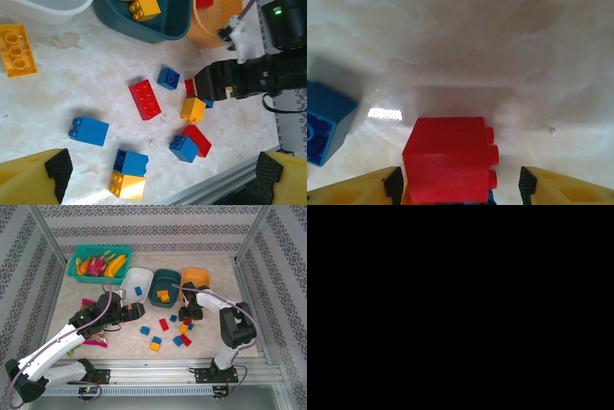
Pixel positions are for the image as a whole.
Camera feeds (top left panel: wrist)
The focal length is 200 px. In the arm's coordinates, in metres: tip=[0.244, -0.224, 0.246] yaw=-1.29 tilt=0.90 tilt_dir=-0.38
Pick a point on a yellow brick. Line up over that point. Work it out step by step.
Yellow brick: pixel (18, 50)
Where the gripper would land: (57, 138)
Offset right in the picture ≈ -0.059 m
Offset up in the picture ≈ 0.106 m
Picture right, in the arm's axes = (cos(yaw), sin(yaw)) = (cos(-1.29), sin(-1.29)) = (0.277, -0.961)
Picture up, in the arm's axes = (-sin(yaw), cos(yaw)) = (0.961, 0.277)
Move = offset right × picture right + offset up × picture up = -0.059 × (0.277, -0.961) + 0.106 × (0.961, 0.277) = (0.086, 0.086) m
New position = tip + move = (0.244, -0.224) + (0.086, 0.086) = (0.330, -0.138) m
Distance to move = √(0.086² + 0.086²) = 0.122 m
Lined up before moving (within 0.02 m)? 0.122 ≥ 0.02, so no
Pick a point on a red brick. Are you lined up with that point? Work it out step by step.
Red brick: pixel (204, 0)
Where the gripper would land: (57, 138)
Offset right in the picture ≈ 0.268 m
Offset up in the picture ≈ 0.306 m
Picture right, in the arm's axes = (cos(yaw), sin(yaw)) = (cos(-1.29), sin(-1.29)) = (0.277, -0.961)
Picture up, in the arm's axes = (-sin(yaw), cos(yaw)) = (0.961, 0.277)
Move = offset right × picture right + offset up × picture up = 0.268 × (0.277, -0.961) + 0.306 × (0.961, 0.277) = (0.368, -0.173) m
New position = tip + move = (0.244, -0.224) + (0.368, -0.173) = (0.612, -0.397) m
Distance to move = √(0.368² + (-0.173)²) = 0.407 m
Lined up (within 0.02 m)? 0.407 ≥ 0.02, so no
